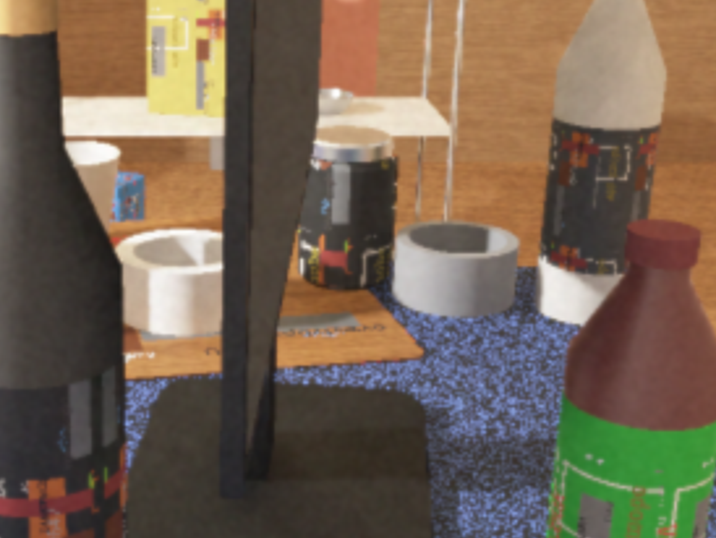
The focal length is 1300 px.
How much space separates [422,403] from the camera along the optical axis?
2.750 ft

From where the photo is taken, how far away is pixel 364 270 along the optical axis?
103.7cm

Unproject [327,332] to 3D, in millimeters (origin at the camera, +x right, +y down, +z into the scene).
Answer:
(-23, 47, 960)

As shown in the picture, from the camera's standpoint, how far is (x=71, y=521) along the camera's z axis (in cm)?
52.2

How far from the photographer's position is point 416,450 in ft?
2.538

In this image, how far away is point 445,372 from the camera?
2.984 ft

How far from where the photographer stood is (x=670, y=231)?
0.577 metres

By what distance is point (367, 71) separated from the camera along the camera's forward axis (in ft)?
8.496

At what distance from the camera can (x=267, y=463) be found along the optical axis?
2.383 ft

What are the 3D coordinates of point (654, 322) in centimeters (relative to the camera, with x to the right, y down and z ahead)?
(12.3, 2.3, 57.0)

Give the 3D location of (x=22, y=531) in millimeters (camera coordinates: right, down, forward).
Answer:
(-136, 107, 516)

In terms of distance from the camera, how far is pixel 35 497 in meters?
0.512
